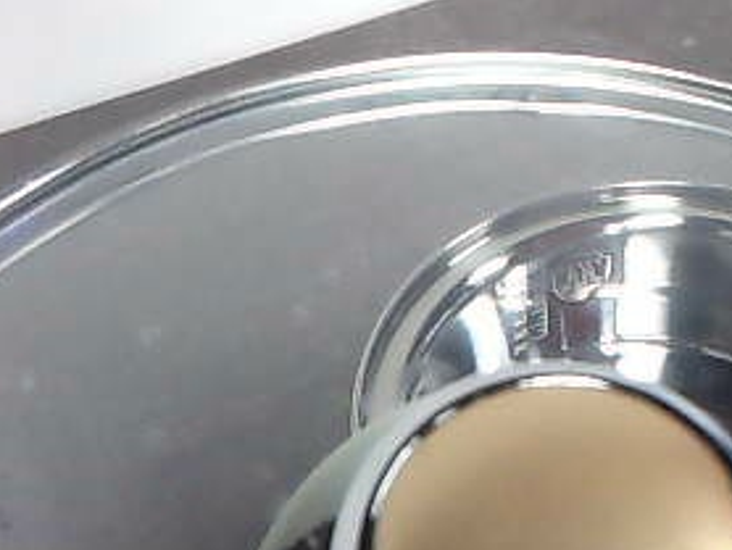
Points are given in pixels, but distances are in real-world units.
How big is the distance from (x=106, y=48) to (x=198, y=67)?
6.2 cm

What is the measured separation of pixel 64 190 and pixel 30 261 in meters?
0.013

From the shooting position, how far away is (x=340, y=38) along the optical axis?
2.805 ft

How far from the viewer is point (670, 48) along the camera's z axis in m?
0.800

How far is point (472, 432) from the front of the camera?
0.117 meters

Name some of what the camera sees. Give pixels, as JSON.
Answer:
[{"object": "lid", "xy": [96, 361]}]

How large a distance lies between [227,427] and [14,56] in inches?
15.12

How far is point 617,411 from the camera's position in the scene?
11.6 cm

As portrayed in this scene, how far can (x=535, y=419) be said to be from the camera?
0.382 feet

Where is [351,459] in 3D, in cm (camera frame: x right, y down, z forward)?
(-0.2, 2.1, 13.8)

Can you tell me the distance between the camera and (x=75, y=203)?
20.9cm

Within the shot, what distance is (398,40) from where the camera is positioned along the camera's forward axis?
33.12 inches

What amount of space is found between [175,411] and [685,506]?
0.410 meters

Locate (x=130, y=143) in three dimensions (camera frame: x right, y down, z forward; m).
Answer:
(-0.039, -0.022, 0.209)

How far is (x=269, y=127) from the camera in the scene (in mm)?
215
